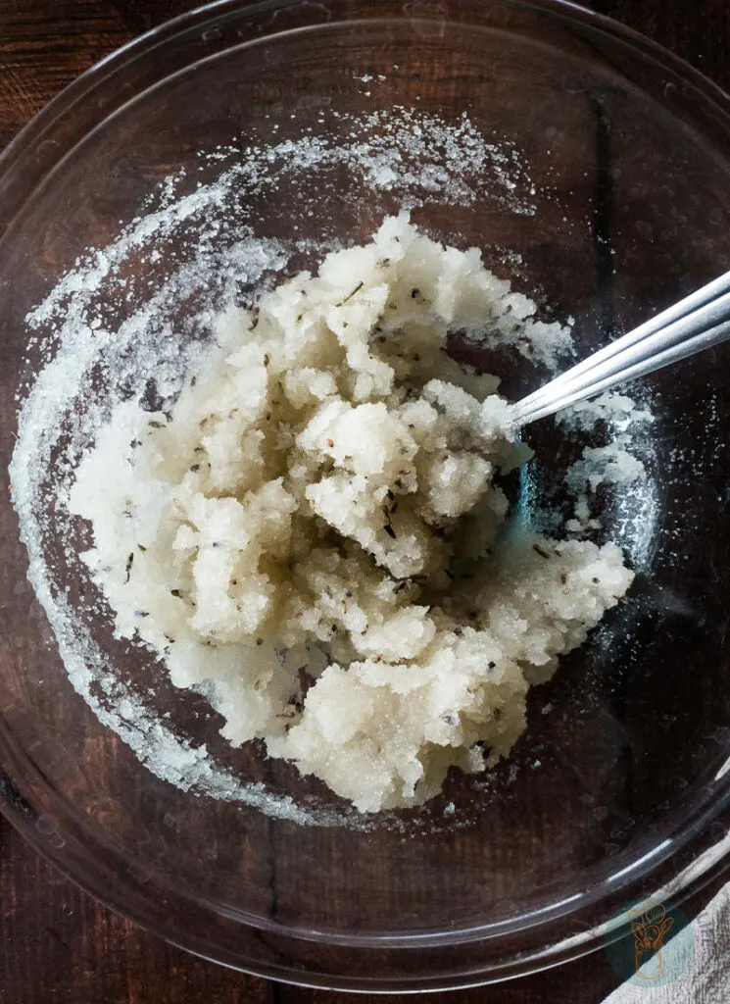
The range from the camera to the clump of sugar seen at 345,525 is 31.3 cm.
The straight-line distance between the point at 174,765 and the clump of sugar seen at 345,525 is 8.5 cm.
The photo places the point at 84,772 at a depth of 35.2 cm.
